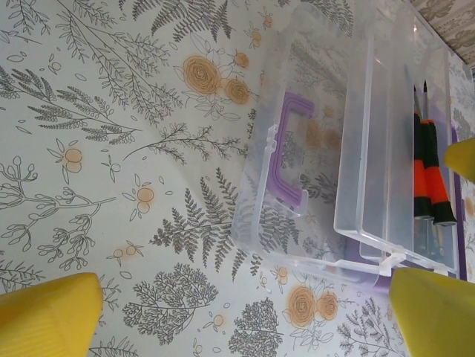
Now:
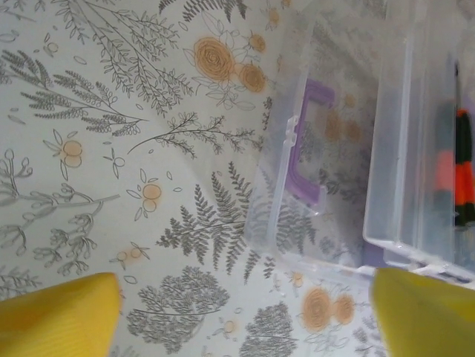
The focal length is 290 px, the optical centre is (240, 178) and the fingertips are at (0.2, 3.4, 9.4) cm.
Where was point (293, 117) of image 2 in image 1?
[273, 126]
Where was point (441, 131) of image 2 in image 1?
[407, 138]
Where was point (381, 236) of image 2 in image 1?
[347, 227]
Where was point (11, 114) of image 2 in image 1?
[19, 125]
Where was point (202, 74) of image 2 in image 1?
[191, 89]
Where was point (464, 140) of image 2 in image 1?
[430, 148]
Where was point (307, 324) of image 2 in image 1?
[293, 319]
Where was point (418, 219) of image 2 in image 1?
[385, 214]
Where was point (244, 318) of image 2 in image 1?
[232, 313]
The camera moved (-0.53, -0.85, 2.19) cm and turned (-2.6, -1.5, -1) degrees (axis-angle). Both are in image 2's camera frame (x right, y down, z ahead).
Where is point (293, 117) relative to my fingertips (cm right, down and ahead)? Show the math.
In image 1: (273, 126)
Lens distortion: small
With the camera's turn undone = (273, 126) rotated by (2.6, 1.5, 1) degrees = (282, 113)
Shift in x = 282 − 293 = -11 px
Pixels from centre = 282 − 240 = 42 px
Depth = (focal length × move right − pixels from centre × move ahead) ÷ shift = (290 × (-0.53) − 42 × 2.19) ÷ (-11) = (-153.7 − 91.98) ÷ (-11) = -245.68 ÷ (-11) = 22.3 cm
Right of the camera = (x − centre x) × depth ÷ focal length = (293 − 240) × 22.3 ÷ 290 = 4.1 cm
Down from the camera = (y − centre y) × depth ÷ focal length = (117 − 178) × 22.3 ÷ 290 = -4.7 cm
From the fingertips = (right, down, depth) − fingertips = (4.1, -4.7, 22.3) − (0.2, 3.4, 9.4) = (3.9, -8.1, 12.9) cm
Would the fingertips close on that exact spot? no
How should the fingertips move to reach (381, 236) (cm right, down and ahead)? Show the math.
In image 1: (347, 227)
Lens distortion: small
With the camera's turn undone = (347, 227) rotated by (2.6, 1.5, 1) degrees = (354, 216)
Shift in x = 354 − 381 = -27 px
Pixels from centre = 354 − 240 = 114 px
Depth = (focal length × move right − pixels from centre × move ahead) ÷ shift = (290 × (-0.53) − 114 × 2.19) ÷ (-27) = (-153.7 − 249.66) ÷ (-27) = -403.36 ÷ (-27) = 14.9 cm
Right of the camera = (x − centre x) × depth ÷ focal length = (381 − 240) × 14.9 ÷ 290 = 7.2 cm
Down from the camera = (y − centre y) × depth ÷ focal length = (236 − 178) × 14.9 ÷ 290 = 3.0 cm
From the fingertips = (right, down, depth) − fingertips = (7.2, 3.0, 14.9) − (0.2, 3.4, 9.4) = (7.0, -0.4, 5.5) cm
Would the fingertips close on that exact spot? no
